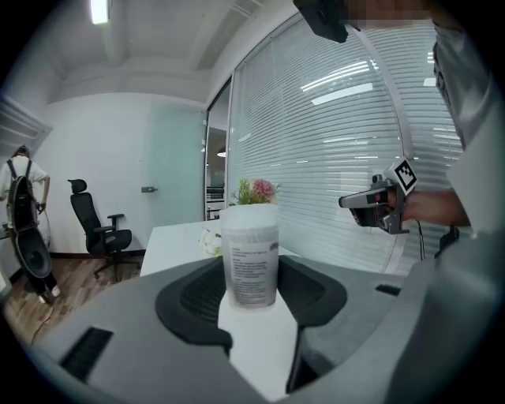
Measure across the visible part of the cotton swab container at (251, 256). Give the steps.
True size ≈ 4.1 cm
Edges: (222, 256), (278, 256)
Size in the image = 278 - 222 = 56 px
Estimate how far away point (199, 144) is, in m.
1.68
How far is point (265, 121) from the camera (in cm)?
65.8
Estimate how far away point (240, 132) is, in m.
0.87
